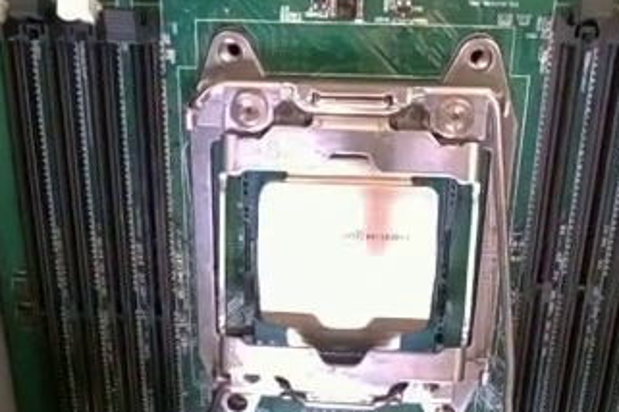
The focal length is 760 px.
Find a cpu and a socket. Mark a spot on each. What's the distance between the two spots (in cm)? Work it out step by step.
Cpu: pixel (346, 247), depth ~ 18.1 cm
Socket: pixel (353, 108), depth ~ 17.1 cm
Difference in the image plane ~ 3.1 cm
Depth difference = 18.1 - 17.1 = 1.0 cm
Straight-line distance = sqrt(difference in the image plane**2 + depth difference**2) = sqrt(3.1**2 + 1.0**2) = 3.3 cm
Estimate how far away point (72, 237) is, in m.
0.190
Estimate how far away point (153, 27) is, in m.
0.172
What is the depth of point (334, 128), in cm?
17.2
